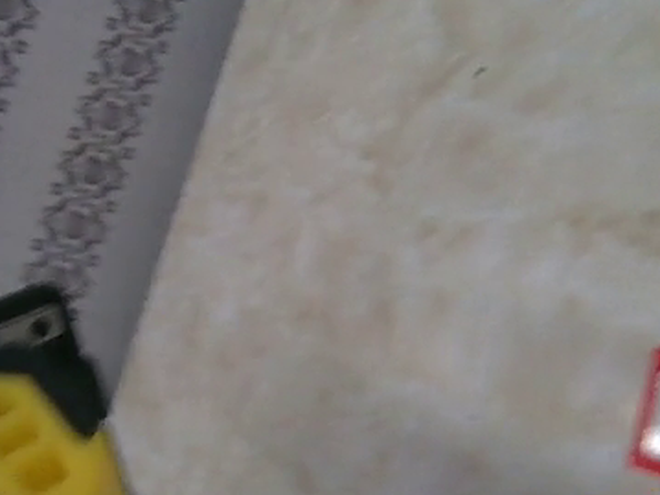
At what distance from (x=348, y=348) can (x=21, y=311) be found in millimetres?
256

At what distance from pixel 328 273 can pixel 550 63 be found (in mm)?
187

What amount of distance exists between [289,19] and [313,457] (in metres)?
0.383

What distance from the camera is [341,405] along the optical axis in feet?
1.379

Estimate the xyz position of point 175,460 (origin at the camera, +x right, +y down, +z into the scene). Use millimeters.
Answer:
(-122, 168, 562)

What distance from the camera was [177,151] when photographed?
78.9 cm

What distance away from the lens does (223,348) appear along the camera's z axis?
1.819ft

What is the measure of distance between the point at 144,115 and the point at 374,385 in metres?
0.477

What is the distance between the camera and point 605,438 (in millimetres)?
286

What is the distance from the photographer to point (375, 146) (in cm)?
47.0

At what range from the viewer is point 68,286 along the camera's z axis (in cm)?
74.0

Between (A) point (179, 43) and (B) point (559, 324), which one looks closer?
(B) point (559, 324)

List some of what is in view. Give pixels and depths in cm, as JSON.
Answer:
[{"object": "table", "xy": [482, 183], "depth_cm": 38.3}]

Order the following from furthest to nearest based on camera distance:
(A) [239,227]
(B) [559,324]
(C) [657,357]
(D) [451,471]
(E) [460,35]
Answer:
1. (A) [239,227]
2. (E) [460,35]
3. (D) [451,471]
4. (B) [559,324]
5. (C) [657,357]

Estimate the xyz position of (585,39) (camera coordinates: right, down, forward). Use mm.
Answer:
(123, -100, 355)

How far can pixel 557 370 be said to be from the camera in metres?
0.313

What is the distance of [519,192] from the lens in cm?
36.0

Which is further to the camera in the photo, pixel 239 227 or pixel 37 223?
pixel 37 223
